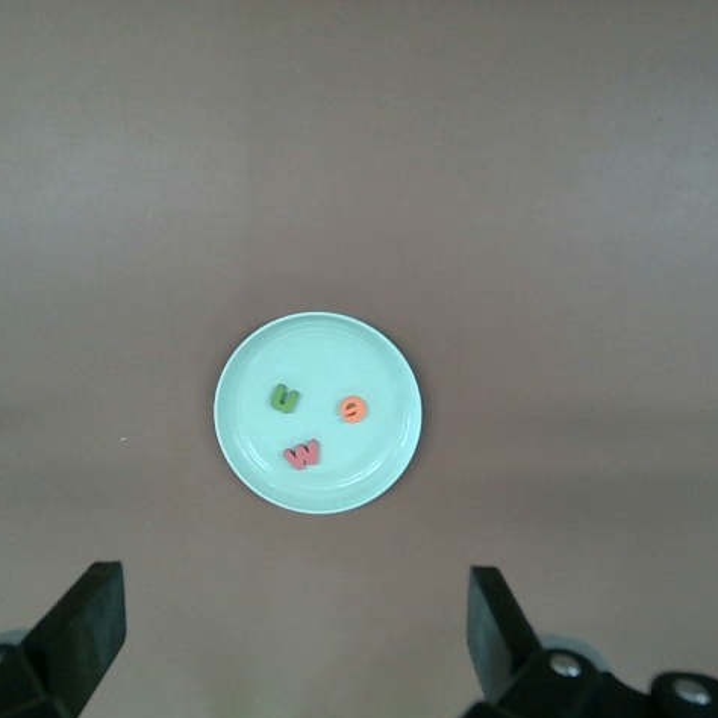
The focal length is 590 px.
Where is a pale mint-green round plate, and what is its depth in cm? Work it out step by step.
Position in the image: (330, 356)
Edges: (245, 340), (391, 486)
Size in pixels = sqrt((391 - 245)^2 + (486 - 340)^2) = 206 px
Physical size: about 19.8 cm
Depth = focal length * physical size / size in pixels = 590 * 19.8 / 206 = 56.7 cm
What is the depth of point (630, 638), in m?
0.61
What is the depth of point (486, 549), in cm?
60.0
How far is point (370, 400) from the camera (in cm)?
57.3
